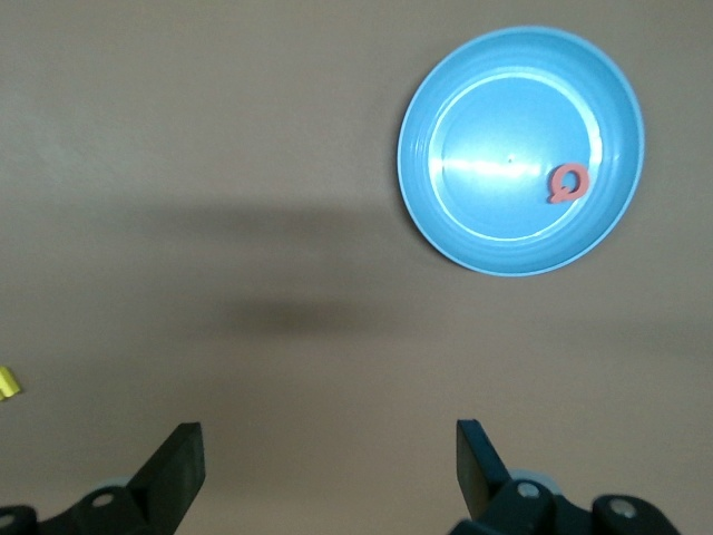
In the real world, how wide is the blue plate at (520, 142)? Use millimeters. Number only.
197
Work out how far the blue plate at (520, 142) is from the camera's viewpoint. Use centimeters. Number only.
36.6
